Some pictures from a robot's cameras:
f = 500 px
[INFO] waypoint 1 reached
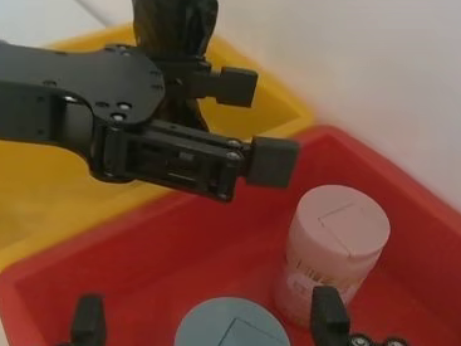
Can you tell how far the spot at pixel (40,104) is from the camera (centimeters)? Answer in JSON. {"answer_cm": 18.1}
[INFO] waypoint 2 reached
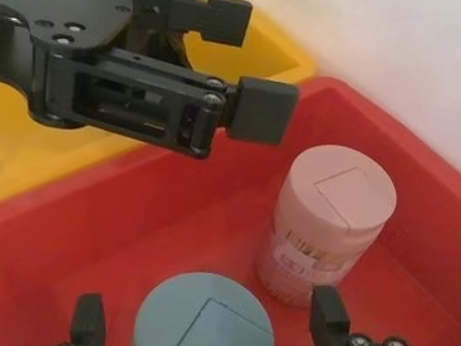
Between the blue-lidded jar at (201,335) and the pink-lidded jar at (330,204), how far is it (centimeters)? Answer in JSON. {"answer_cm": 8.7}
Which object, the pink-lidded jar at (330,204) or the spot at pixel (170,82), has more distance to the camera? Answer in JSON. {"answer": "pink-lidded jar at (330,204)"}
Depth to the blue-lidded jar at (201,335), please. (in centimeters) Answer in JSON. {"answer_cm": 16.7}
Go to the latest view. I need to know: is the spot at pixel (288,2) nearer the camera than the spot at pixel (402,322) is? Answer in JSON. {"answer": false}
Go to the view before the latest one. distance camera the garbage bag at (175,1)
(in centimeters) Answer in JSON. {"answer_cm": 27.3}
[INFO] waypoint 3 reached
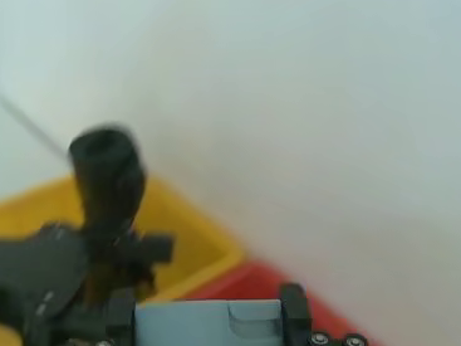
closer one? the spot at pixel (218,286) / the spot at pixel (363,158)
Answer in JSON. {"answer": "spot at pixel (363,158)"}
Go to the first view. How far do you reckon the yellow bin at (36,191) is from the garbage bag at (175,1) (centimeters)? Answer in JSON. {"answer_cm": 17.5}
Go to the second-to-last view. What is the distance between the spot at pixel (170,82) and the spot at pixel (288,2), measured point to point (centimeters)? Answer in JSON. {"answer_cm": 22.2}
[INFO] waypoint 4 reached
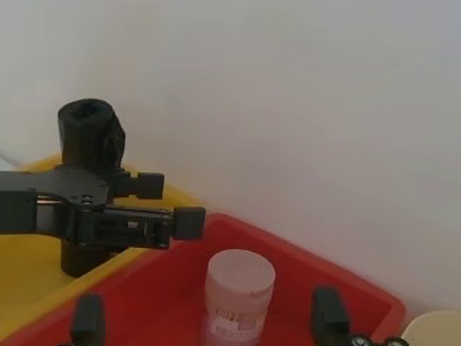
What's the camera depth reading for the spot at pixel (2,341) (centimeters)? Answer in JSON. {"answer_cm": 27.8}
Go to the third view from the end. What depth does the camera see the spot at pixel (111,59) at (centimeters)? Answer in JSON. {"answer_cm": 13.7}
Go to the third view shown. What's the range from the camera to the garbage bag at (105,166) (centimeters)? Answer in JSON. {"answer_cm": 31.7}
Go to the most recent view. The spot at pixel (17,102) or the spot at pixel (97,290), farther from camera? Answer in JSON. {"answer": "spot at pixel (17,102)"}
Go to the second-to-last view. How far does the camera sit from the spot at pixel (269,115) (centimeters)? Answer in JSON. {"answer_cm": 35.1}
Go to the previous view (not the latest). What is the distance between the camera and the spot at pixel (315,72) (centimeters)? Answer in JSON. {"answer_cm": 31.3}
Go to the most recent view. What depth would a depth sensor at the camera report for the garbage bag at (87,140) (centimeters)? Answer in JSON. {"answer_cm": 36.6}
